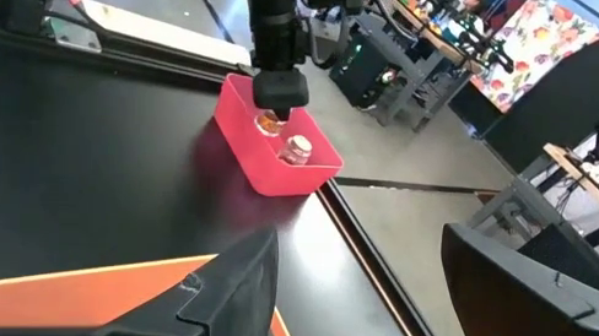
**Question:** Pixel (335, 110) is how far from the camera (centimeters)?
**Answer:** Depth: 316.0 cm.

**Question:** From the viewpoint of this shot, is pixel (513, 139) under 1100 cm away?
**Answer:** Yes

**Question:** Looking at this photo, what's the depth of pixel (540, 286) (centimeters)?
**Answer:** Looks like 6.6 cm.

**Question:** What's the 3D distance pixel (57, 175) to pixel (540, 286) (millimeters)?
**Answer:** 431 mm

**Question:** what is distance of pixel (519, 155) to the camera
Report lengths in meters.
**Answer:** About 4.204 m from the camera.

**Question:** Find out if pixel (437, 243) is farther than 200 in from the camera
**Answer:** No

